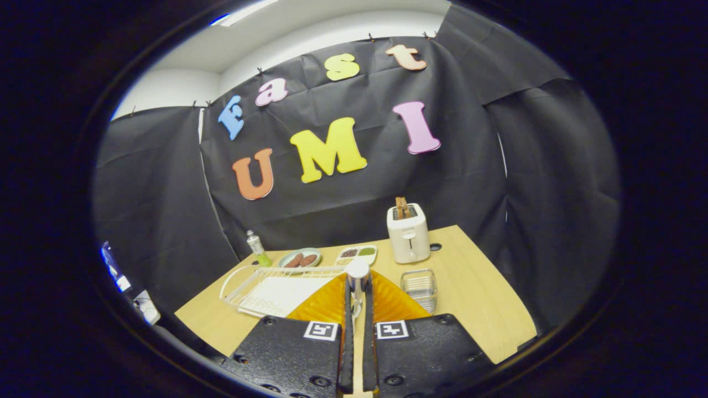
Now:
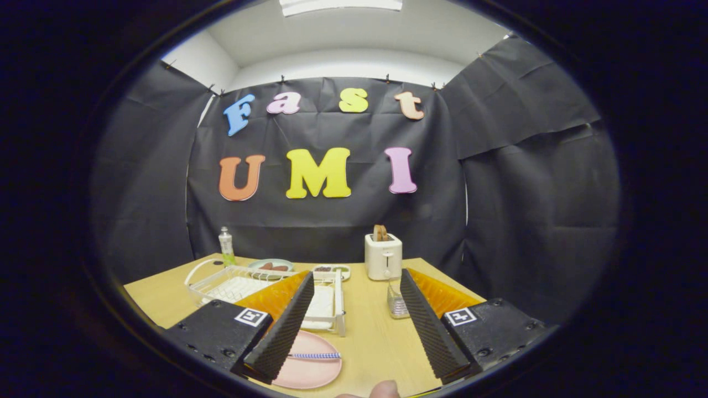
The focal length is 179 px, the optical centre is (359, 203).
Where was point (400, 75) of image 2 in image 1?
[383, 31]
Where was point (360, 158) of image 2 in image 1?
[367, 124]
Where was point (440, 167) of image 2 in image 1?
[461, 118]
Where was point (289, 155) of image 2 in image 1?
[292, 140]
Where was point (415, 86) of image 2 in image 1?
[405, 38]
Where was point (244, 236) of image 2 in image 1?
[274, 230]
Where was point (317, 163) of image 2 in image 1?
[323, 141]
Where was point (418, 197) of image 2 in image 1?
[444, 153]
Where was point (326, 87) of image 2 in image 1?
[307, 63]
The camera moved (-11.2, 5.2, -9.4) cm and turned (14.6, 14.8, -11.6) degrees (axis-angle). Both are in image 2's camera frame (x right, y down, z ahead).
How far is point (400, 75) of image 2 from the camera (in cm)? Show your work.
Same point in image 1: (383, 31)
Lens distortion: too large to triangulate
Depth ~ 106.3 cm
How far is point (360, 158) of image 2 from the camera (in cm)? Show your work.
Same point in image 1: (367, 124)
Lens distortion: too large to triangulate
Depth ~ 96.7 cm
